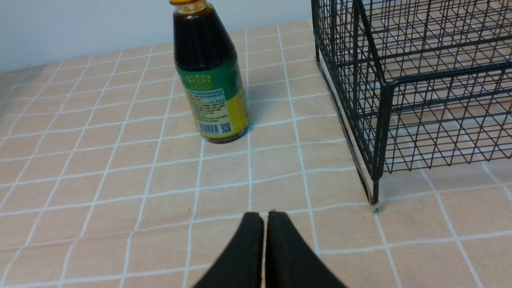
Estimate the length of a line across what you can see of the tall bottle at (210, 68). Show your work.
Actual size ≈ 5.2 cm
Endpoints: (179, 75), (238, 63)
Size in the image = sqrt((238 - 179)^2 + (75 - 63)^2) = 60 px
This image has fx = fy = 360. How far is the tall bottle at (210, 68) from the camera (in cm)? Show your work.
Distance = focal length * actual size / size in the image = 360 * 5.2 / 60 = 31.2 cm
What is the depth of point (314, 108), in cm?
38.8
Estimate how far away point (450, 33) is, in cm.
45.6
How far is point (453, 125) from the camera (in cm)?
33.6
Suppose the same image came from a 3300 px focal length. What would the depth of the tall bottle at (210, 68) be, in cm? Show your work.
Distance = focal length * actual size / size in the image = 3300 * 5.2 / 60 = 286.0 cm
